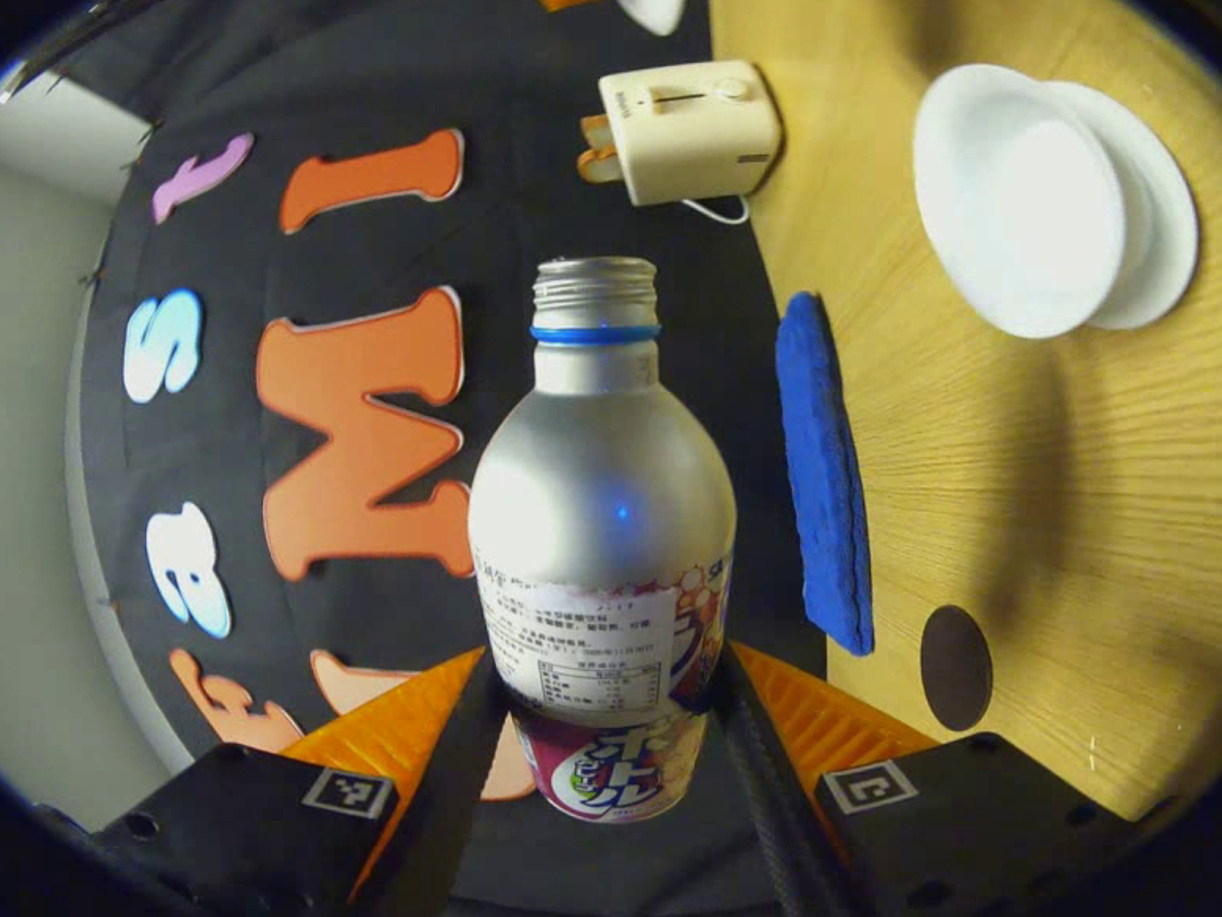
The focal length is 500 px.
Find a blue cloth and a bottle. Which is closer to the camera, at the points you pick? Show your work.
Blue cloth: at (825, 482), depth ≈ 36.6 cm
Bottle: at (602, 527), depth ≈ 9.1 cm
Depths: 9.1 < 36.6
Closer: bottle
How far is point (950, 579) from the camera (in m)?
0.224
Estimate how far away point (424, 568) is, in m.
0.515
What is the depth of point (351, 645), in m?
0.507
